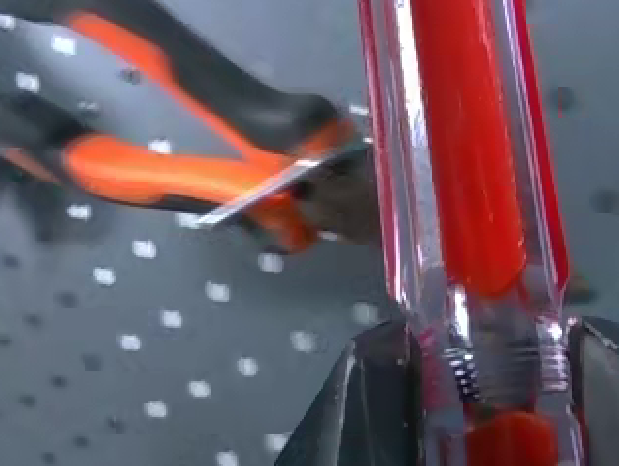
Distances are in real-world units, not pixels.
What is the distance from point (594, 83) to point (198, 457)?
0.166m

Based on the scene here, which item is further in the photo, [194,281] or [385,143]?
[194,281]

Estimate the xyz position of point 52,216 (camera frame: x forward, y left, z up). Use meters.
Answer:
(0.272, 0.083, 0.005)

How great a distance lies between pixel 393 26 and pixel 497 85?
0.055 ft

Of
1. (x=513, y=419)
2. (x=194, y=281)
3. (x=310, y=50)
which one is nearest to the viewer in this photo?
(x=513, y=419)

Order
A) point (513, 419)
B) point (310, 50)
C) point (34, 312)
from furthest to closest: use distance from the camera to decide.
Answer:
point (34, 312) → point (310, 50) → point (513, 419)

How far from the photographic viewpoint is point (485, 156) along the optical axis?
99mm

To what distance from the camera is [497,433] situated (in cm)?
9.0

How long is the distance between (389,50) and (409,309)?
1.40 inches

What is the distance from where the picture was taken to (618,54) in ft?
0.508

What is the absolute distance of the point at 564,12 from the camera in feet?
0.527

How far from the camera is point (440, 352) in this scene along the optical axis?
95mm

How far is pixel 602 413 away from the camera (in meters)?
0.080

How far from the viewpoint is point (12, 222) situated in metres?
0.284

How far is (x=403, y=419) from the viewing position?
7.6cm

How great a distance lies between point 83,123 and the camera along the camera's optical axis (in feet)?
0.825

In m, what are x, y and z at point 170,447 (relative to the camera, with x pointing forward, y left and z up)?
(0.256, 0.044, -0.069)

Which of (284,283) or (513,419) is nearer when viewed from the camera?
(513,419)

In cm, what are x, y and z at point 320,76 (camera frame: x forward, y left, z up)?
(19.7, -0.3, 3.9)

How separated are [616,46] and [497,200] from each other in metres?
0.077

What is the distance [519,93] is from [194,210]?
10.4 cm
